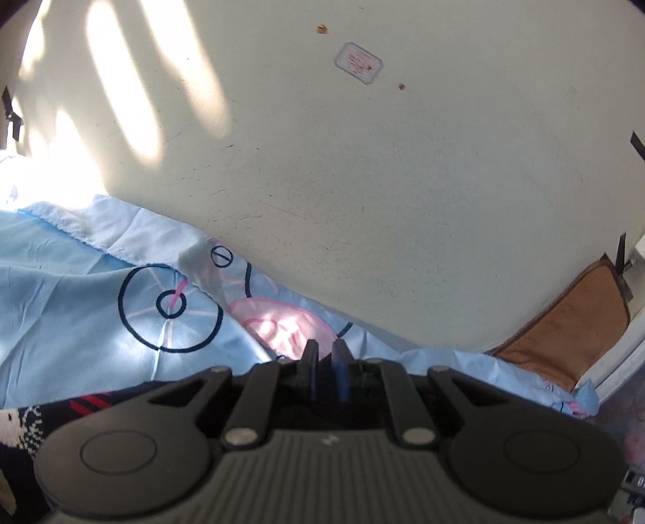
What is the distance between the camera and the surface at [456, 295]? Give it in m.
0.330m

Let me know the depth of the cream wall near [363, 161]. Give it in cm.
24.2cm

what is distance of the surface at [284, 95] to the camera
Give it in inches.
8.1in

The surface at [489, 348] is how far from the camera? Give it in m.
0.390m

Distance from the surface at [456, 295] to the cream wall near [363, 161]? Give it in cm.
19.0cm

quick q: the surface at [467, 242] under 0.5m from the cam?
yep

